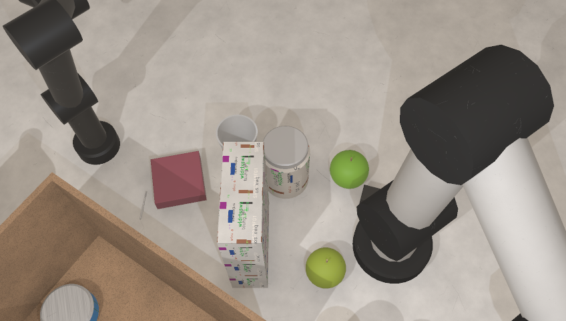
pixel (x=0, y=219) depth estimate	100 cm
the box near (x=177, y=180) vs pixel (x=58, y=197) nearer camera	Pixel (x=58, y=197)
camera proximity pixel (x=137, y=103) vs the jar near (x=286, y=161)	The jar near (x=286, y=161)
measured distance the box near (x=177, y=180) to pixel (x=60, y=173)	23 cm
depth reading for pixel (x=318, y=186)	102 cm
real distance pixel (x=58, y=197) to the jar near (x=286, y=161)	35 cm
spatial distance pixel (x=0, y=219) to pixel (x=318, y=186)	58 cm
